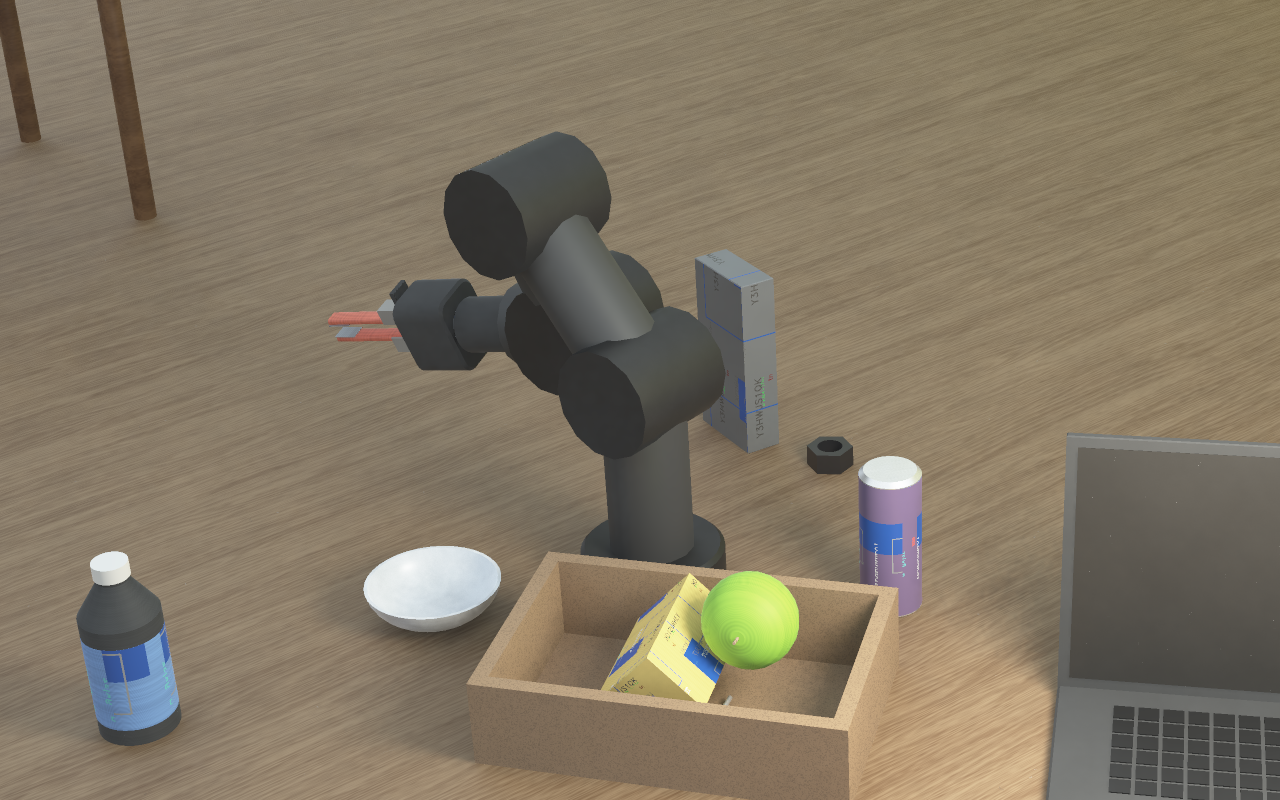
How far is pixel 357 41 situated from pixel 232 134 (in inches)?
15.83

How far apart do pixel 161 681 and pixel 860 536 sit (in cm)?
58.9

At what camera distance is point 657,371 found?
1.86 m

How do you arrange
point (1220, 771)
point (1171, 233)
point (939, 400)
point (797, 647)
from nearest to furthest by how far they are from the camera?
point (1220, 771) < point (797, 647) < point (939, 400) < point (1171, 233)

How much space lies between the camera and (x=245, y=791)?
1.75 meters

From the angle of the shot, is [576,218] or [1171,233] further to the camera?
[1171,233]

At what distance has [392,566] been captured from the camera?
198.7cm

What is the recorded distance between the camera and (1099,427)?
7.192 ft

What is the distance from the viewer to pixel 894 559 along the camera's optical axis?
1880 mm

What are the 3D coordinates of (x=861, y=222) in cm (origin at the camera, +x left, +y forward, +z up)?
(-26.5, 267.9, 21.2)

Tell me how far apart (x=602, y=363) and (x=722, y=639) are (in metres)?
0.26

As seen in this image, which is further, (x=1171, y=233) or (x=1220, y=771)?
(x=1171, y=233)

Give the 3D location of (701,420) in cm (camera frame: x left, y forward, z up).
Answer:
(-6.2, 225.4, -2.1)

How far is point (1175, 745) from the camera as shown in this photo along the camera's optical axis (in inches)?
67.33

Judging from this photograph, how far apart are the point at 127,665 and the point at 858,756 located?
1.906ft

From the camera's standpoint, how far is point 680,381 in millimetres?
1871

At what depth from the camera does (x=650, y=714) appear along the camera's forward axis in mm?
1693
